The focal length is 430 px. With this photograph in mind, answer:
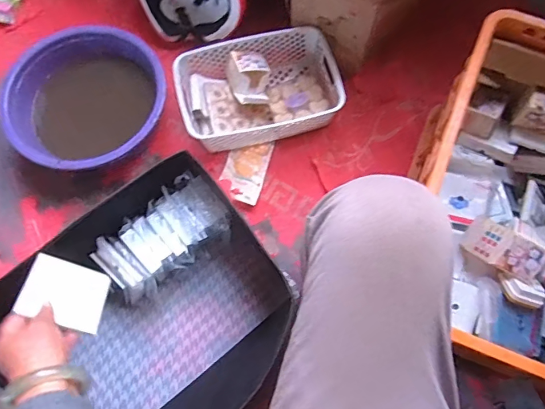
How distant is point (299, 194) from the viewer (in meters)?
0.850

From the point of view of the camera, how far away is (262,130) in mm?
831

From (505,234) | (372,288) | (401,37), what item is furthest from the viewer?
(401,37)

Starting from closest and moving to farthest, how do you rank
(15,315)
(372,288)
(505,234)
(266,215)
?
(372,288) < (15,315) < (505,234) < (266,215)

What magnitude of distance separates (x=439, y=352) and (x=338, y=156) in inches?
21.14

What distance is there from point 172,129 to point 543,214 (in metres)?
0.731

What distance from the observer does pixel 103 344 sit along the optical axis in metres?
0.794

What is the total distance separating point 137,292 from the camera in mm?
743

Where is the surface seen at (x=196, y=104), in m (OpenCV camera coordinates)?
(-0.147, -0.196, 0.846)

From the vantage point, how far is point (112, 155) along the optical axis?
813 millimetres

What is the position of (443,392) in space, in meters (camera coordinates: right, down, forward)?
(0.153, 0.169, 0.381)

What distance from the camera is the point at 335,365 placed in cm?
34.1

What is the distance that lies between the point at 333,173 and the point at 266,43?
29.2 centimetres

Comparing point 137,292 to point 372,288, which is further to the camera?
point 137,292

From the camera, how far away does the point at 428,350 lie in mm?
358

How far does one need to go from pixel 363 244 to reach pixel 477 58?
0.407 meters

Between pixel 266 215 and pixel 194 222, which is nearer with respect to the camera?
pixel 194 222

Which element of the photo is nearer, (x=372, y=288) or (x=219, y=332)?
(x=372, y=288)

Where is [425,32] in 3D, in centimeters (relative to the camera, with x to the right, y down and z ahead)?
(33.6, -37.9, 92.5)

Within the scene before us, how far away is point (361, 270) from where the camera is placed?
33.1 centimetres

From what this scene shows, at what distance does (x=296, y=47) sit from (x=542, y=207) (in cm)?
56.7

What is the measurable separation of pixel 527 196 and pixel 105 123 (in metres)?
0.841

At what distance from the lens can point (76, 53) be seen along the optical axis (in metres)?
0.861
